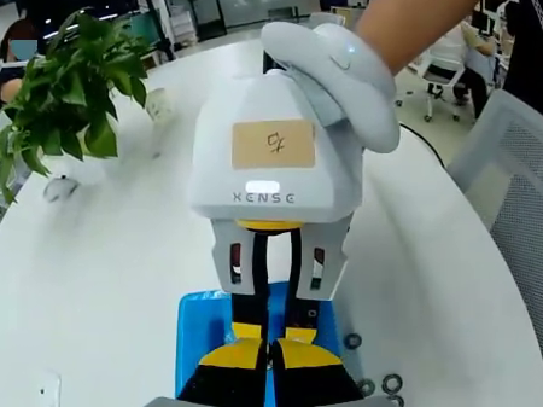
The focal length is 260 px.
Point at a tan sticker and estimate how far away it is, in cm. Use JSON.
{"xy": [264, 144], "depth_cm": 7.5}
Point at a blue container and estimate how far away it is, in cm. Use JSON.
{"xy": [205, 310], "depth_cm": 21.4}
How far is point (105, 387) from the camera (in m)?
0.195
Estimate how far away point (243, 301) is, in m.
0.161
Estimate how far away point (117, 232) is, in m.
0.344
